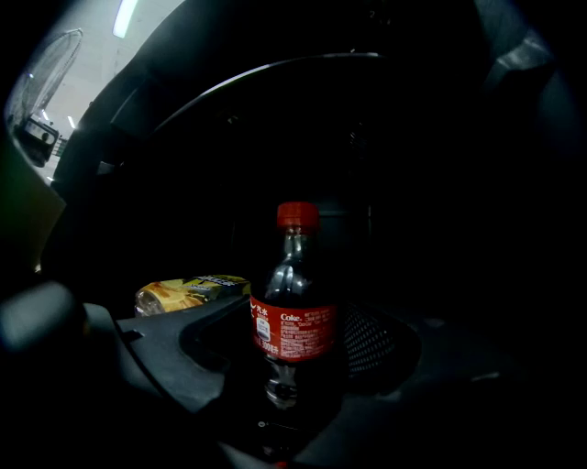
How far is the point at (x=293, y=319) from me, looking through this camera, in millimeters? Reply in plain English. The point at (x=293, y=319) lies at roughly 69 millimeters from the camera.
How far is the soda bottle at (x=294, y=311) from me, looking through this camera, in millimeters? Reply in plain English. The soda bottle at (x=294, y=311) lies at roughly 69 millimeters from the camera.
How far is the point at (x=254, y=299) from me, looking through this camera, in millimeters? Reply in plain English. The point at (x=254, y=299) lies at roughly 79 millimeters from the camera.
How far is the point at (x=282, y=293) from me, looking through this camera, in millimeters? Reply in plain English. The point at (x=282, y=293) lies at roughly 74 millimeters from the camera.
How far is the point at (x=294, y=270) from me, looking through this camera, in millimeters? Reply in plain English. The point at (x=294, y=270) lies at roughly 84 millimeters from the camera.
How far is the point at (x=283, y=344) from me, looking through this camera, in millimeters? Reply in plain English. The point at (x=283, y=344) lies at roughly 68 millimeters from the camera.
